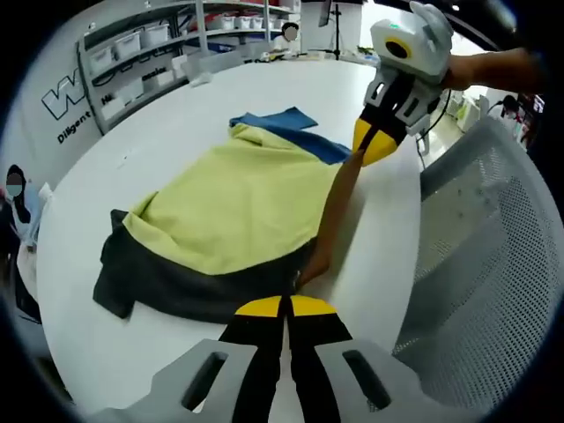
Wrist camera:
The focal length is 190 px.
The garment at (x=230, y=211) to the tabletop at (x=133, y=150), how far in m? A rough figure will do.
0.39 m
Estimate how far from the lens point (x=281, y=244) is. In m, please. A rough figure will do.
0.16 m
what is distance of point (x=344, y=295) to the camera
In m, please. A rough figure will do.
0.15 m
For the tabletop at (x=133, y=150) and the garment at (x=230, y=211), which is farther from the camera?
the tabletop
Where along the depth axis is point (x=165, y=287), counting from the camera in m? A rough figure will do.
0.13 m
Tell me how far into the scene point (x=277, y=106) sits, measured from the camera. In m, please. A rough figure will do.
0.41 m
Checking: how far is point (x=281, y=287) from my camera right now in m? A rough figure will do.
0.13 m
